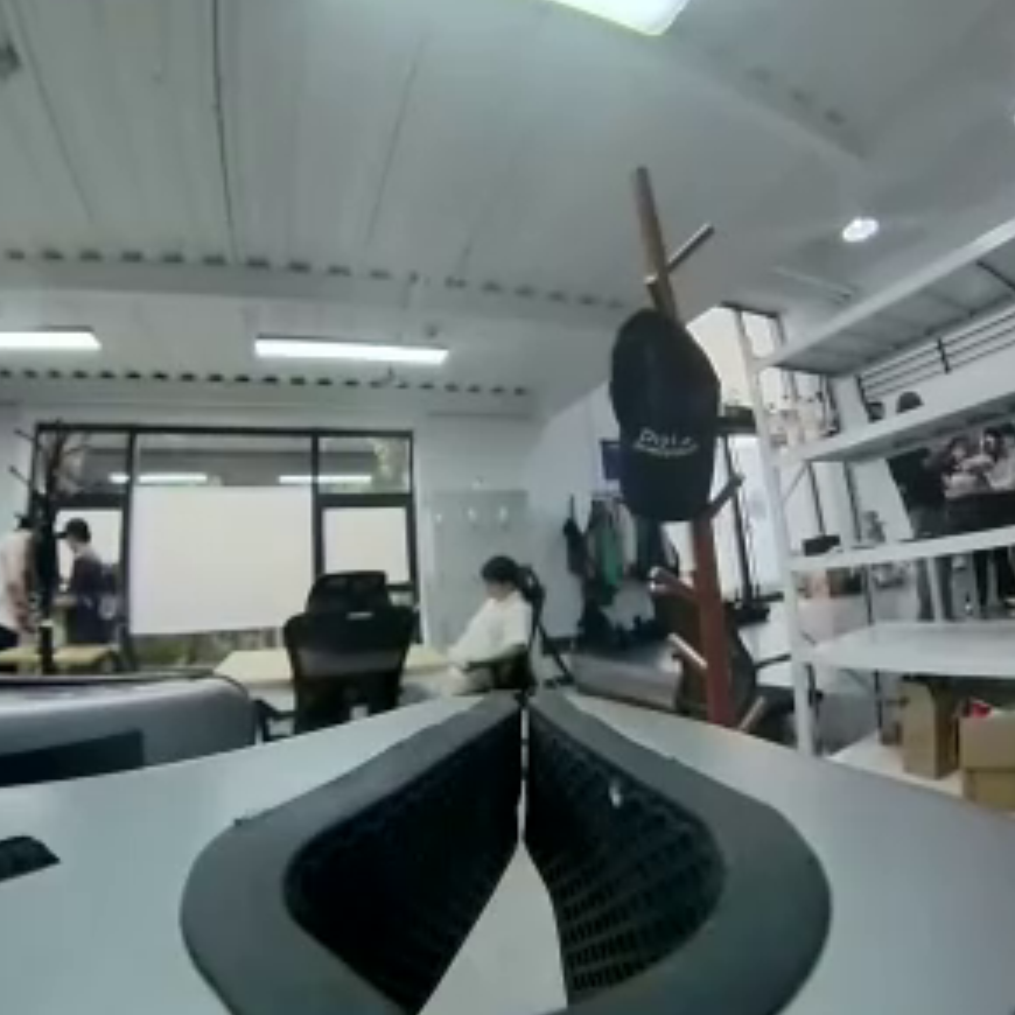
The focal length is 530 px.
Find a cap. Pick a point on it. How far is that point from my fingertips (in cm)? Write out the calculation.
Where the fingertips would meet: pixel (483, 692), depth ≈ 10.7 cm
Cap: pixel (663, 379), depth ≈ 63.5 cm
Forward = object depth - fingertip depth = 63.5 - 10.7 = 52.8 cm
Right of the fingertips ≈ 18.8 cm
Down from the fingertips ≈ -13.2 cm
Distance = √(forward² + right² + down²) = √(52.8² + 18.8² + (-13.2)²) = 57.6 cm
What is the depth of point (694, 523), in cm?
66.1
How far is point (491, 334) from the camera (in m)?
3.802
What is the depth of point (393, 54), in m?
1.552
